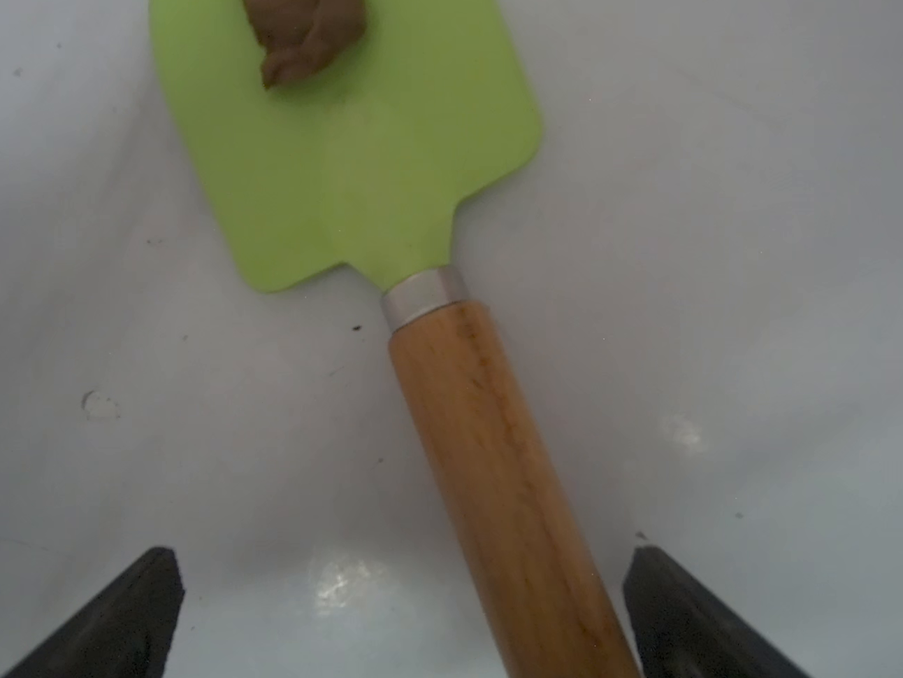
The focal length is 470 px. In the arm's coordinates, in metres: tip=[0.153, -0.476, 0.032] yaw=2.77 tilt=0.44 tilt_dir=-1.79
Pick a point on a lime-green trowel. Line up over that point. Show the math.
Lime-green trowel: at (339, 165)
Going straight down, the gripper lands at: (411, 535)
Gap right in the image ~ -0.015 m
Gap up in the image ~ 0.080 m
Image right, in the arm's axes = (cos(yaw), sin(yaw)) = (cos(2.77), sin(2.77)) = (-0.932, 0.363)
Image up, in the arm's axes = (-sin(yaw), cos(yaw)) = (-0.363, -0.932)
Move = gap right * image right + gap up * image up = -0.015 * (-0.932, 0.363) + 0.080 * (-0.363, -0.932) = (-0.015, -0.080) m
Goal = tip + move = (0.153, -0.476) + (-0.015, -0.080) = (0.138, -0.556) m
Length of the move = sqrt((-0.015)**2 + (-0.080)**2) = 0.081 m
Lined up before the move (within 0.02 m)? 0.081 >= 0.02, so no
